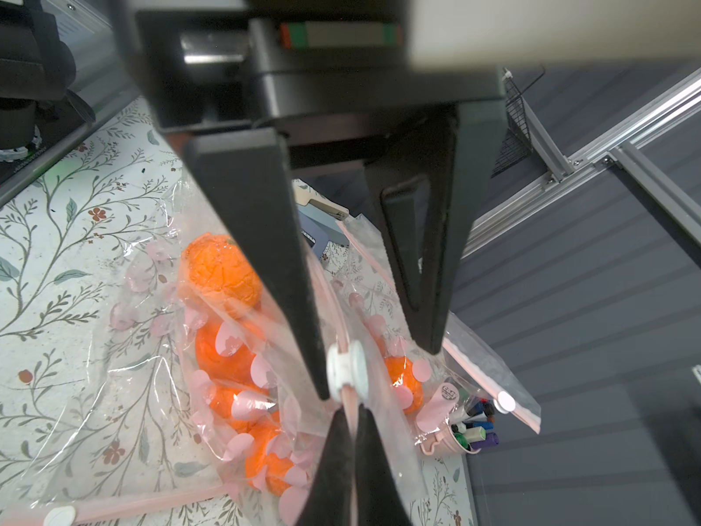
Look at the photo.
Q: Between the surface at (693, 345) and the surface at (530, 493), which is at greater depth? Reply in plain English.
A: The surface at (530, 493) is deeper.
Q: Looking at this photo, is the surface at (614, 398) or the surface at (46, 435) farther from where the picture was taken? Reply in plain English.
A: The surface at (614, 398) is further.
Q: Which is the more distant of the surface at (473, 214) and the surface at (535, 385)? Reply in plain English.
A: The surface at (535, 385) is farther.
